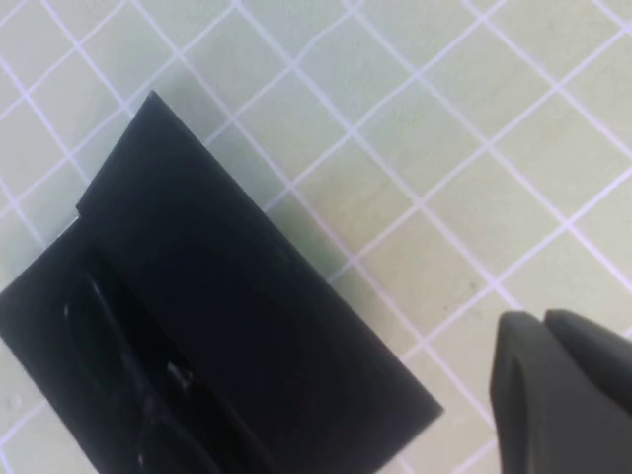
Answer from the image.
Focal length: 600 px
(1) Tell me how far into the scene the point at (x=357, y=171) sits, measured from the camera.
1) 20.6 centimetres 2) 31.3 centimetres
Solution: 2)
(2) From the point at (x=357, y=171), how far is the point at (x=311, y=39)?
1) 8.3 centimetres 2) 5.8 centimetres
Solution: 1)
(3) Determine the distance from the point at (x=609, y=309) to the point at (x=117, y=333).
1) 36.6 centimetres 2) 22.0 centimetres
Solution: 2)
